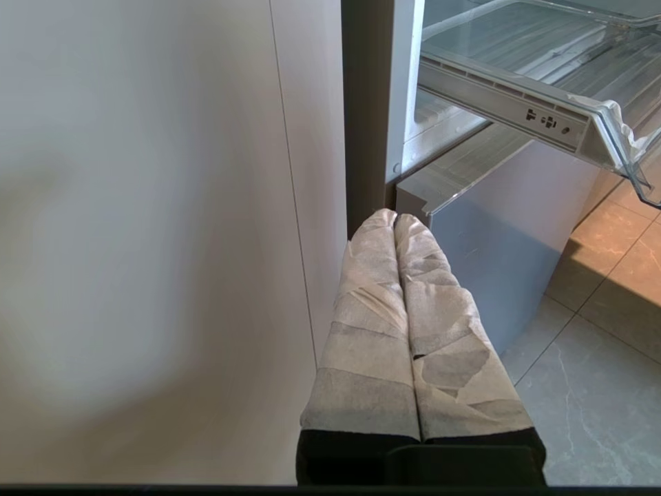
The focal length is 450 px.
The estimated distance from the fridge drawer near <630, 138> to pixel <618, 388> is 989 mm.
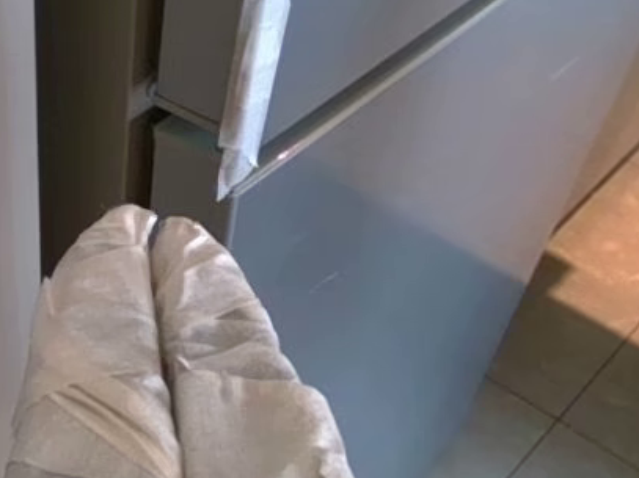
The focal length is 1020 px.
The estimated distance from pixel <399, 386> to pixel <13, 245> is 505 mm.
